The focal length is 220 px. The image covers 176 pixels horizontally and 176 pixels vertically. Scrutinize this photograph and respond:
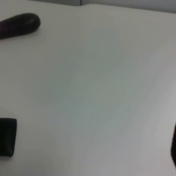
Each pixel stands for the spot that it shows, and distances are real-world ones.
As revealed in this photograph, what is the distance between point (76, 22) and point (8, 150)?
349mm

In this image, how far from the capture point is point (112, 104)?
425mm

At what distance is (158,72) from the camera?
0.470 meters

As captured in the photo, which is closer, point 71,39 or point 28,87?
point 28,87

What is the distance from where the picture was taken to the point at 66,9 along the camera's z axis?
595mm

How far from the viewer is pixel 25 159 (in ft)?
1.205

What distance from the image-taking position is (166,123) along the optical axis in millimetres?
401

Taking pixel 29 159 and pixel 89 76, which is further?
pixel 89 76

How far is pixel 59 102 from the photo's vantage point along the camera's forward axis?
16.93 inches

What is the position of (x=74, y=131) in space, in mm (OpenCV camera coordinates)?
(-24, 76, 395)

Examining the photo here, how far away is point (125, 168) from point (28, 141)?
168 mm

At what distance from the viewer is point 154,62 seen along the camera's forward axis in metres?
0.487

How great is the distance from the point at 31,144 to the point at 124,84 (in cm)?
21.0

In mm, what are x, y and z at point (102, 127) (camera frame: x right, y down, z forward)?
(26, 70, 399)

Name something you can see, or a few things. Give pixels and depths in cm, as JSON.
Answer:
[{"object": "eggplant", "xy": [8, 26], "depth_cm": 50.7}]

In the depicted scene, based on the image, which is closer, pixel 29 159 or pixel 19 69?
pixel 29 159

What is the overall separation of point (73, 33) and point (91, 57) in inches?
3.38

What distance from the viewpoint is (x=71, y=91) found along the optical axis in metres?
0.444
